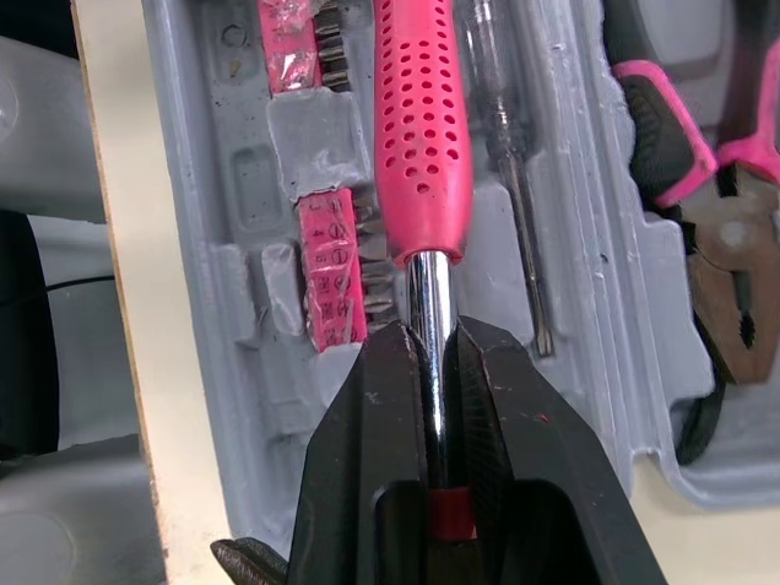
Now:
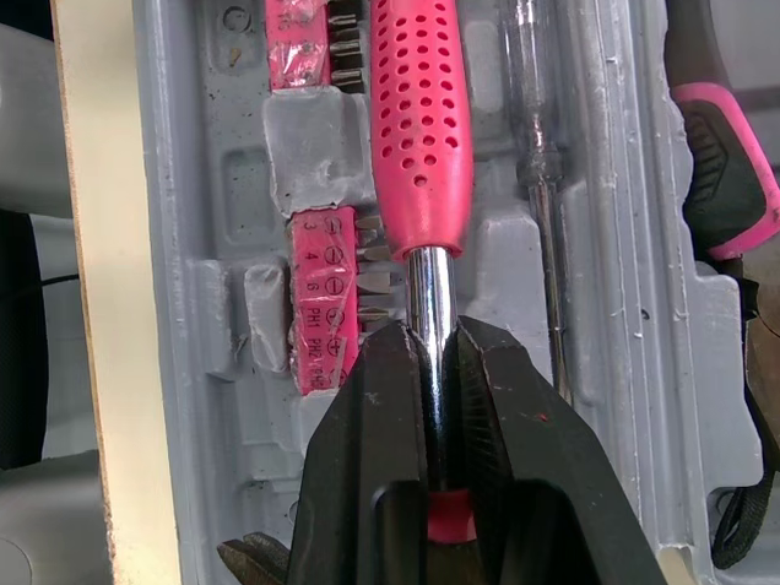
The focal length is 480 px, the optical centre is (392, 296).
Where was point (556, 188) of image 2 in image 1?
[521, 158]
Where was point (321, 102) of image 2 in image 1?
[316, 101]
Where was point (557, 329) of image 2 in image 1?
[532, 278]
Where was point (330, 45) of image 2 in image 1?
[319, 52]
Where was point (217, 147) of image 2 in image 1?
[226, 148]
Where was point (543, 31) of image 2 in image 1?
[500, 26]
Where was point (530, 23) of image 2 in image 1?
[487, 21]
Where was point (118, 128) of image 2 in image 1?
[136, 139]
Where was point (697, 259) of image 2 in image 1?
[645, 209]
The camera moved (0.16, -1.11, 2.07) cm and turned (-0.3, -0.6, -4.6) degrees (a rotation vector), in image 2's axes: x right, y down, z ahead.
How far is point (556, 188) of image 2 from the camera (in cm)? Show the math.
In image 1: (521, 158)
Lens distortion: small
Corrected for the turn = (521, 158) rotated by (0.3, 0.6, 4.6) degrees = (537, 166)
Parallax in y = 166 - 188 = -22 px
Pixels from centre = 166 - 296 = -130 px
Depth = (focal length * move down - pixels from centre * move ahead) / parallax = (480 * (-1.11) - (-130) * 2.07) / (-22) = (-532.8 - (-269.1)) / (-22) = -263.7 / (-22) = 12.0 cm
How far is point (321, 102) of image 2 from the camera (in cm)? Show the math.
In image 1: (316, 101)
Lens distortion: small
Corrected for the turn = (316, 101) rotated by (0.3, 0.6, 4.6) degrees = (337, 93)
Parallax in x = 337 - 321 = 16 px
Pixels from centre = 337 - 392 = -55 px
Depth = (focal length * move right - pixels from centre * move ahead) / parallax = (480 * 0.16 - (-55) * 2.07) / 16 = (76.8 - (-113.85)) / 16 = 190.65 / 16 = 11.9 cm
